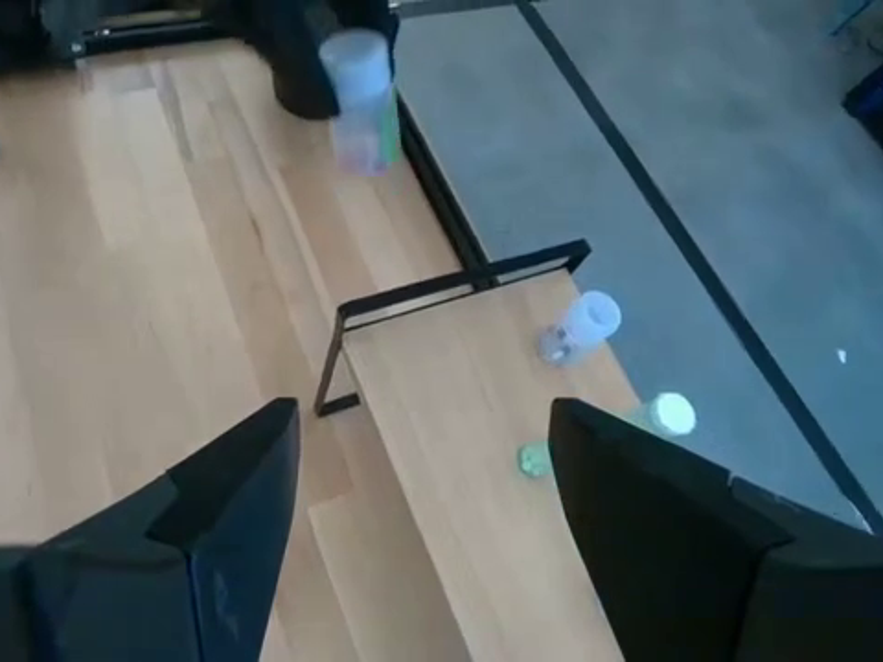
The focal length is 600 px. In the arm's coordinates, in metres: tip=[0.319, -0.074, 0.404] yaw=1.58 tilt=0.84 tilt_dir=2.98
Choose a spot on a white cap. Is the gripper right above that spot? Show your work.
White cap: pixel (355, 57)
Going straight down, the gripper lands at: (277, 581)
Error right in the picture ≈ 0.001 m
Error up in the picture ≈ 0.190 m
Picture right, in the arm's axes = (cos(yaw), sin(yaw)) = (cos(1.58), sin(1.58)) = (-0.009, 1.000)
Picture up, in the arm's axes = (-sin(yaw), cos(yaw)) = (-1.000, -0.009)
Move = error right × picture right + error up × picture up = 0.001 × (-0.009, 1.000) + 0.190 × (-1.000, -0.009) = (-0.190, -0.001) m
Target = tip + move = (0.319, -0.074) + (-0.190, -0.001) = (0.129, -0.075) m
Length of the move = √((-0.190)² + (-0.001)²) = 0.190 m
Lined up (within 0.02 m)? 0.190 ≥ 0.02, so no
